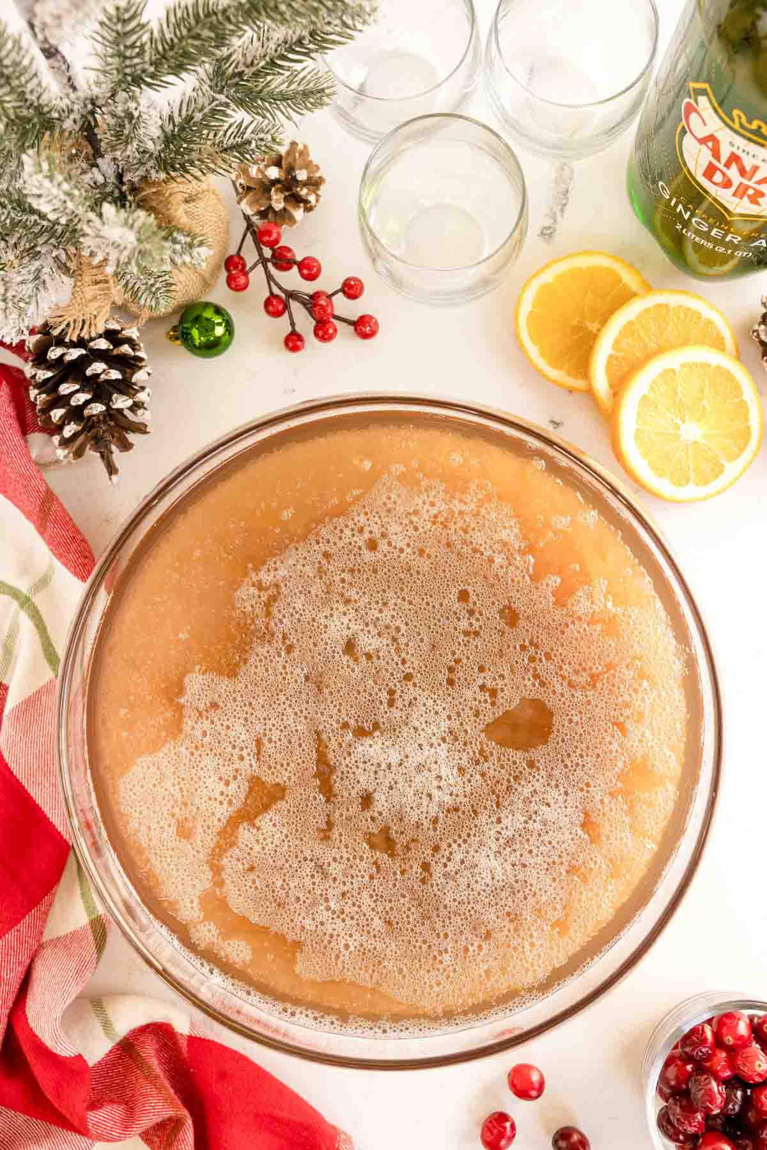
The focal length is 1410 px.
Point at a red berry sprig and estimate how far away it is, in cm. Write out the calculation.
Position in the image: (294, 296)
Edge pixels: (240, 244), (372, 338)
Span in the image = √((372 - 240)² + (338 - 244)²) = 162 px
True span ≈ 7.4 cm
Distance = focal length × true span / span in the image = 1410 × 7.4 / 162 = 64.4 cm
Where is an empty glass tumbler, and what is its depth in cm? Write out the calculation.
Position in the image: (441, 209)
Edge pixels: (441, 115), (441, 301)
Span in the image = 301 - 115 = 186 px
True span ≈ 8.6 cm
Distance = focal length × true span / span in the image = 1410 × 8.6 / 186 = 65.2 cm
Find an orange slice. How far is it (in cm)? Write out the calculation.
Position in the image: (652, 337)
Edge pixels: (589, 369), (714, 307)
Span in the image = √((714 - 589)² + (369 - 307)²) = 140 px
True span ≈ 6.2 cm
Distance = focal length × true span / span in the image = 1410 × 6.2 / 140 = 62.4 cm
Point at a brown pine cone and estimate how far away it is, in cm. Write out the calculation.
Position in the image: (90, 390)
Edge pixels: (76, 339), (114, 481)
Span in the image = √((114 - 76)² + (481 - 339)²) = 147 px
True span ≈ 6.3 cm
Distance = focal length × true span / span in the image = 1410 × 6.3 / 147 = 60.4 cm
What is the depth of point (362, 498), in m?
0.61
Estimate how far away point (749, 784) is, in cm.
64.3
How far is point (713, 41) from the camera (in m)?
0.53
